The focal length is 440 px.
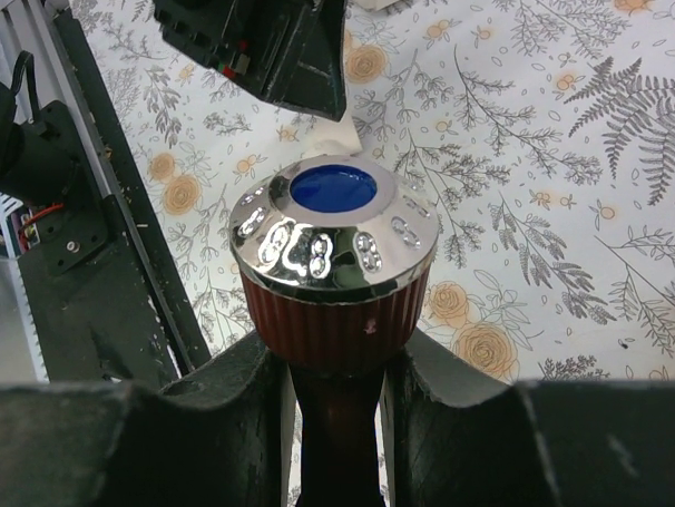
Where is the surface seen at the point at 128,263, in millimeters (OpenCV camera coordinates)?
(-187, 9, 392)

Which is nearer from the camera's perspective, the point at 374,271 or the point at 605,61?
the point at 374,271

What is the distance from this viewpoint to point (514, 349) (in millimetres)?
284

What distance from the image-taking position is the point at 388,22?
0.386 metres

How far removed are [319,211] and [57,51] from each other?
1.931 ft

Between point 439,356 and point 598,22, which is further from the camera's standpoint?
point 598,22

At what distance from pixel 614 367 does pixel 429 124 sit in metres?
0.215

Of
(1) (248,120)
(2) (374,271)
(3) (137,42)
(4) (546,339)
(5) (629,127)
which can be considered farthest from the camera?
(3) (137,42)

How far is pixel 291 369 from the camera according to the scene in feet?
0.319

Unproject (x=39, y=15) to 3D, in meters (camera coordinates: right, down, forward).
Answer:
(-0.371, -0.297, 0.544)

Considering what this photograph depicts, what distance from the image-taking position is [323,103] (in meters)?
0.266

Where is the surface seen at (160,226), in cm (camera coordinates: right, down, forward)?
(-15.9, -2.4, 39.5)

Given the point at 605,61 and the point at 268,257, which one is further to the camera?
the point at 605,61

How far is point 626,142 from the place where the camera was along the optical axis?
299 millimetres

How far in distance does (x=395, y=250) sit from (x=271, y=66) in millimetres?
172

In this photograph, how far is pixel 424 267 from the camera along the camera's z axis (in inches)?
3.19

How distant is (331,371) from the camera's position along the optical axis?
0.286 feet

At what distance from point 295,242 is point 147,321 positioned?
337 millimetres

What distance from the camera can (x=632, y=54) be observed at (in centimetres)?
31.5

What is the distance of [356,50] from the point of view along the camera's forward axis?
388 millimetres

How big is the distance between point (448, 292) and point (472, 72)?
181 mm

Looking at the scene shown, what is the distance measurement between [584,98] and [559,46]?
51 mm

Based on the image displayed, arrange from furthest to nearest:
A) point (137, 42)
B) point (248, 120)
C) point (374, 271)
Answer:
point (137, 42)
point (248, 120)
point (374, 271)
